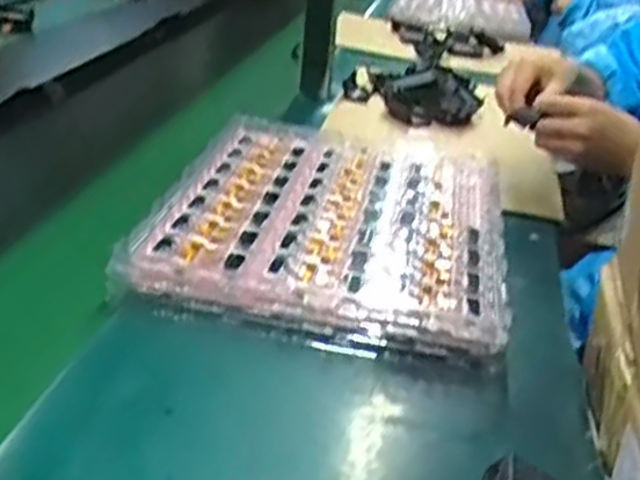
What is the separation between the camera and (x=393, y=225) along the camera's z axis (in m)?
0.754

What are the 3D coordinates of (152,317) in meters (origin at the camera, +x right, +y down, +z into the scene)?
(-0.125, 0.058, 0.631)

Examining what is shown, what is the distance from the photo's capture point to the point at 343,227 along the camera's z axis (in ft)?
2.423

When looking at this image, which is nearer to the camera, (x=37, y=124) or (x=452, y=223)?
(x=452, y=223)

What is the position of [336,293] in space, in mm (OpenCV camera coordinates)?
(13, 40, 628)

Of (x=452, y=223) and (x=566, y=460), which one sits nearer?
(x=566, y=460)

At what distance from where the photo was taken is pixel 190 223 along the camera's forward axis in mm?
719

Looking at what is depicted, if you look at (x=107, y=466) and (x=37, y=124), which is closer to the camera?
(x=107, y=466)

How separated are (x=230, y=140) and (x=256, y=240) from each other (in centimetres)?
23.9

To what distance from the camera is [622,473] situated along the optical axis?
0.514 m

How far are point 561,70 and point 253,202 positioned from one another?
1.413ft

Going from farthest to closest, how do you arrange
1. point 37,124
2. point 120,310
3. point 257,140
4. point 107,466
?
point 37,124, point 257,140, point 120,310, point 107,466

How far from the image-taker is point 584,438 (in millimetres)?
561

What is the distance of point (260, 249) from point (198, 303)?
0.076 meters

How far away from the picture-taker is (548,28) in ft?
7.007

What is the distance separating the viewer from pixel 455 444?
0.544 metres

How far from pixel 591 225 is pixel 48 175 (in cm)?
126.4

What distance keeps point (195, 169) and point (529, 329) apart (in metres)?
0.348

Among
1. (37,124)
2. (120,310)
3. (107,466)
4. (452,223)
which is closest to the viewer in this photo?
(107,466)

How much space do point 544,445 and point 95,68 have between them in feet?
3.387

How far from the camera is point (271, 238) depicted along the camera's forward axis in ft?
2.284

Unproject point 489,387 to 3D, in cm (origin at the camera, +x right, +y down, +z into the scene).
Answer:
(12.1, 10.6, 59.9)

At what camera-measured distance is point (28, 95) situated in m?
1.091
